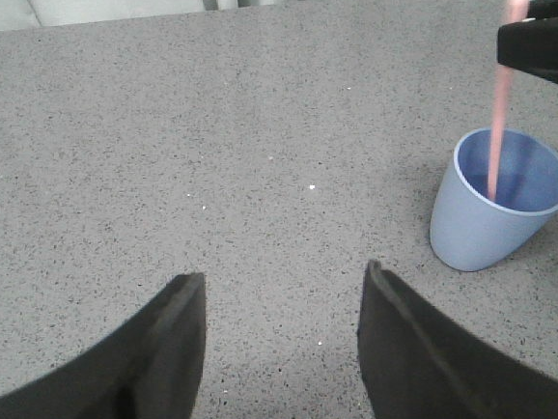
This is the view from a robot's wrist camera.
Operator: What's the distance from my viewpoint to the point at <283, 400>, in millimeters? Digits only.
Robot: 337
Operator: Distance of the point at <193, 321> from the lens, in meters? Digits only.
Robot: 0.106
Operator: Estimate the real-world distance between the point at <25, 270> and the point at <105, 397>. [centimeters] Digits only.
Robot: 36.7
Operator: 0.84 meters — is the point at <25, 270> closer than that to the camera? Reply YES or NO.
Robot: YES
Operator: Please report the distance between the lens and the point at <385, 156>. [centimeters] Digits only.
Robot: 46.7
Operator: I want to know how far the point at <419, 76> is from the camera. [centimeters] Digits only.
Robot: 53.8
